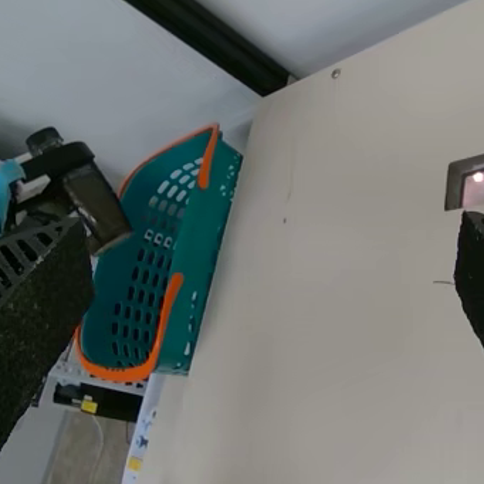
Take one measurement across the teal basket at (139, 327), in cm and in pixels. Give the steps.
Actual size ≈ 38.7 cm
Edges: (123, 383), (198, 131)
Size in the image = √((198 − 123)² + (383 − 131)²) = 263 px
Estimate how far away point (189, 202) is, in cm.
74.1
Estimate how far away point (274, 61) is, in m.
0.82
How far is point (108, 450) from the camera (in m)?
2.35
